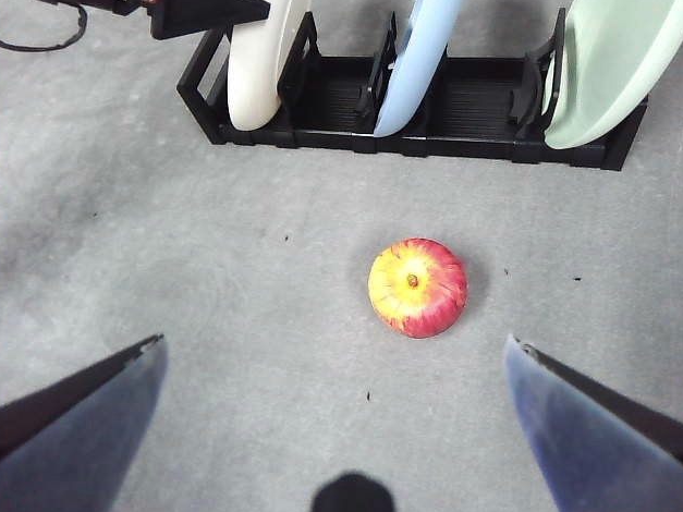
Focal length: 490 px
Q: Would the yellow plate @ (263, 59) be more than 600 mm from the camera in this shot?
A: no
Q: Tell me which of the table @ (155, 266) and the apple @ (416, 287) sits nearer to the lens.
A: the apple
Q: Of the two, the spot at pixel (188, 280) and the spot at pixel (646, 324), which is closest to the camera?
A: the spot at pixel (646, 324)
Q: How far does the camera sit from the spot at pixel (400, 135)?
A: 454 mm
Q: what depth is the spot at pixel (403, 331) at
A: 352 mm
